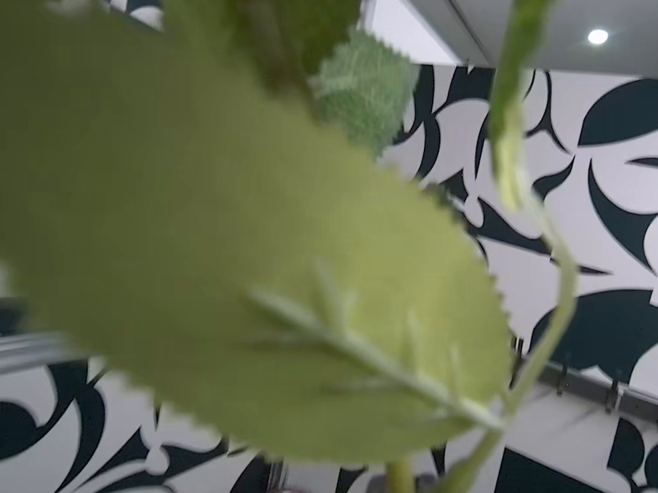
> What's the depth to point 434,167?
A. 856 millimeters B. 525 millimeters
A
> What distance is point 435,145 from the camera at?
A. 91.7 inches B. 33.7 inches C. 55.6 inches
B
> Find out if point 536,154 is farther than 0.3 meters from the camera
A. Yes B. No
A
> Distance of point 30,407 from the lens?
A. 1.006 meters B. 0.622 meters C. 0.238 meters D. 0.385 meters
B
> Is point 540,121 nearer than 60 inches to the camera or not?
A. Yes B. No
A
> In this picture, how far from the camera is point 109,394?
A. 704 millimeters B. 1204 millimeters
A
